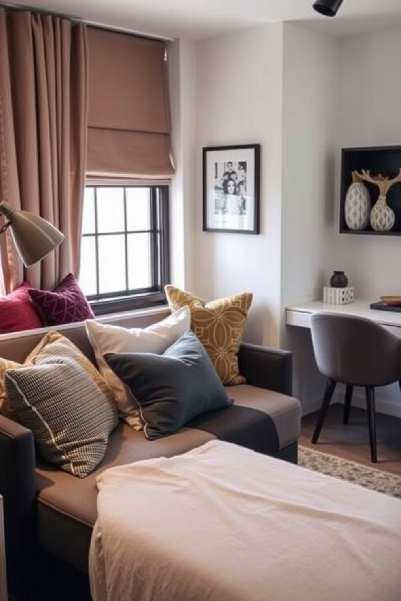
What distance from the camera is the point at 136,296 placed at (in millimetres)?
4227

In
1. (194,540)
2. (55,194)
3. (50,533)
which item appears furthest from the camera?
(55,194)

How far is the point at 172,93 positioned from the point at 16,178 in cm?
127

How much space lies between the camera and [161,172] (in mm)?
4137

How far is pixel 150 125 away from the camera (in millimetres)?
4047

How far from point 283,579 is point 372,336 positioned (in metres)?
1.89

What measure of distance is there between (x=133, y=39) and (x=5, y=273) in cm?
159

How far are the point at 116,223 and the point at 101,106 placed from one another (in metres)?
0.71

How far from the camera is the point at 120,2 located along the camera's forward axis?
3305mm

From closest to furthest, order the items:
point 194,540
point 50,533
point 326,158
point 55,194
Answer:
point 194,540 < point 50,533 < point 55,194 < point 326,158

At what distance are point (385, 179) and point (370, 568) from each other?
2747 millimetres

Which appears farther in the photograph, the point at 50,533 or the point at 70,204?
the point at 70,204

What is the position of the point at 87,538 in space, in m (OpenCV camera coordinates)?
(-0.35, 0.73, 2.07)

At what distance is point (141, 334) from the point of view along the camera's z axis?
117 inches

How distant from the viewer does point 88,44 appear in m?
3.66

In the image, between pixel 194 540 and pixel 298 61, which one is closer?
pixel 194 540

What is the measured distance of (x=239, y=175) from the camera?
3996 millimetres

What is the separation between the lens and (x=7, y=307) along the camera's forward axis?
3174 millimetres

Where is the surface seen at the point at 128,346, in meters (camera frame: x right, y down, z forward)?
(-0.31, 0.20, 2.88)

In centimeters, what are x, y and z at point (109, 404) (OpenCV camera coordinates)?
(-36, 41, 267)

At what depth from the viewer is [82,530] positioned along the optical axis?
208 cm

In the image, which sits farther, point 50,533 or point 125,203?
point 125,203

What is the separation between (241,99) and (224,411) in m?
1.95
